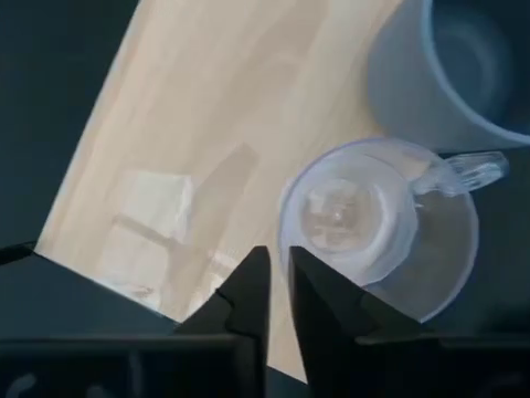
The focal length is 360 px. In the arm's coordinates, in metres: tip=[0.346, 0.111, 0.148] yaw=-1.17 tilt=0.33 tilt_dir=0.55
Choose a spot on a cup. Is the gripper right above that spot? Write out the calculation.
Cup: pixel (483, 64)
Spot straight below the gripper: (273, 230)
Offset right in the picture ≈ 0.118 m
Offset up in the picture ≈ 0.094 m
Picture right, in the arm's axes = (cos(yaw), sin(yaw)) = (cos(-1.17), sin(-1.17)) = (0.390, -0.921)
Picture up, in the arm's axes = (-sin(yaw), cos(yaw)) = (0.921, 0.390)
Move = offset right * picture right + offset up * picture up = 0.118 * (0.390, -0.921) + 0.094 * (0.921, 0.390) = (0.133, -0.072) m
Goal = tip + move = (0.346, 0.111) + (0.133, -0.072) = (0.479, 0.039) m
Distance to move = sqrt(0.133^2 + (-0.072)^2) = 0.151 m
Lined up (within 0.02 m)? 0.151 >= 0.02, so no
